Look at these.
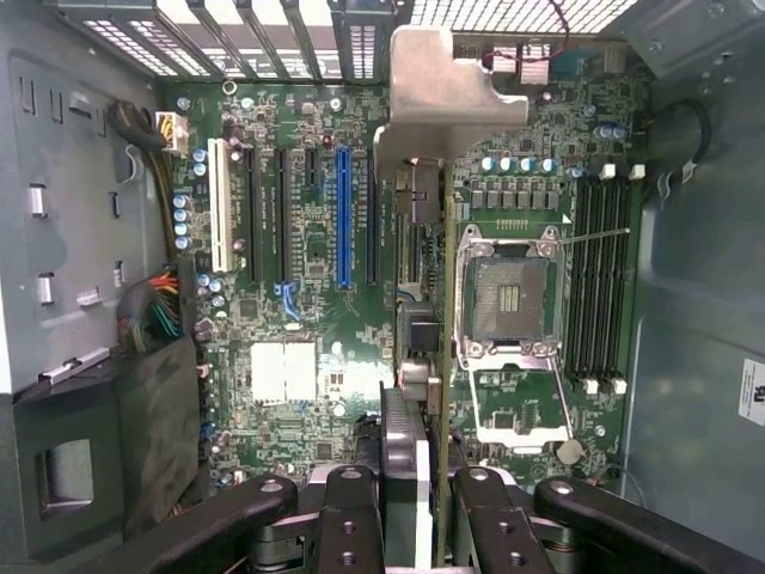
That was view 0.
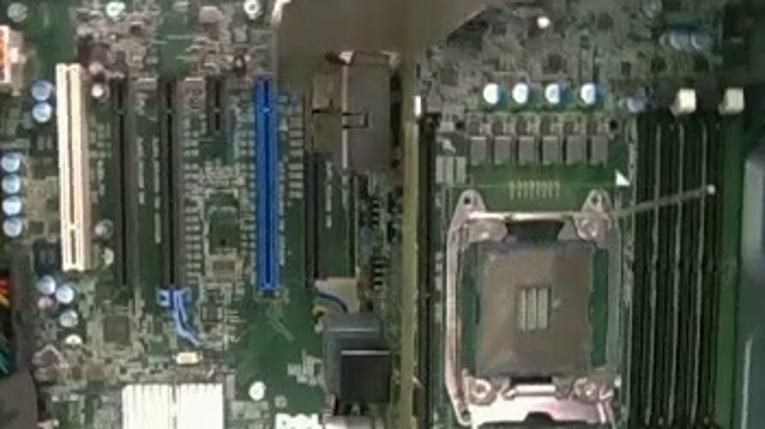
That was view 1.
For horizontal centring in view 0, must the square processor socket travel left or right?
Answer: Left.
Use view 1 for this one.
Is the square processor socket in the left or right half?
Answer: Right.
